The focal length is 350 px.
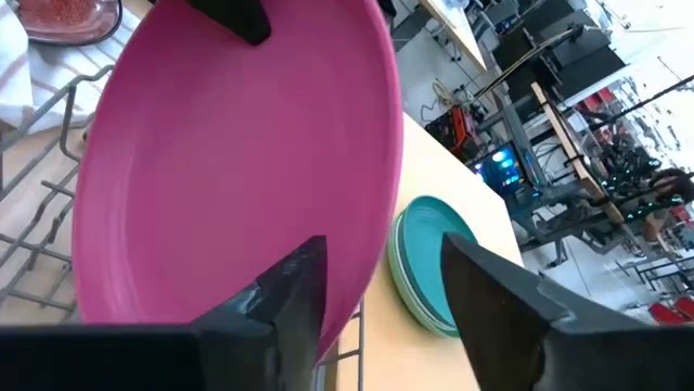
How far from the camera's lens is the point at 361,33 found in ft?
0.393

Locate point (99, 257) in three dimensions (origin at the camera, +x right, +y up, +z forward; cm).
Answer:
(-12.2, -3.1, 17.4)

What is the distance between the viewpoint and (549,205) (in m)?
2.933

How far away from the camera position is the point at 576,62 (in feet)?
11.185

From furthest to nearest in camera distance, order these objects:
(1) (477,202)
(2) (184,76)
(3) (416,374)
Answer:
(1) (477,202)
(3) (416,374)
(2) (184,76)

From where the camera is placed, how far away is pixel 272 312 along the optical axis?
2.40 inches

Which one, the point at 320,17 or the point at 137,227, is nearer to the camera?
the point at 320,17

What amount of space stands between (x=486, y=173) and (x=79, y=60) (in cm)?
309.7

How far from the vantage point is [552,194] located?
9.407ft

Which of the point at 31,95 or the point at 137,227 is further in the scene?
the point at 31,95

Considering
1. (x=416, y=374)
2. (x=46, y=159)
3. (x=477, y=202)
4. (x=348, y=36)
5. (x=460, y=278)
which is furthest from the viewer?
(x=477, y=202)

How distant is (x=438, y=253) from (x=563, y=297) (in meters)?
0.634

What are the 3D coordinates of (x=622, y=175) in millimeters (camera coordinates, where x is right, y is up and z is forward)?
(2404, 171, 2985)

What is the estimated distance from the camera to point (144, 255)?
0.558 feet

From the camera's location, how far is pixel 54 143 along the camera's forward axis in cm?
32.9

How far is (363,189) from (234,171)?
73 mm

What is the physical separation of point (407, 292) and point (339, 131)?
47.6 centimetres

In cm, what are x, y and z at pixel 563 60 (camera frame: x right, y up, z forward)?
(220.2, 135.0, 347.7)

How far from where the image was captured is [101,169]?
0.184 m

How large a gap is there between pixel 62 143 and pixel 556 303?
1.394 feet

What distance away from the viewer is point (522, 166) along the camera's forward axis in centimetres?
284.0

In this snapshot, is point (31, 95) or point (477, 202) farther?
point (477, 202)

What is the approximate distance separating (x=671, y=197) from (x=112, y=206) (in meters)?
4.084
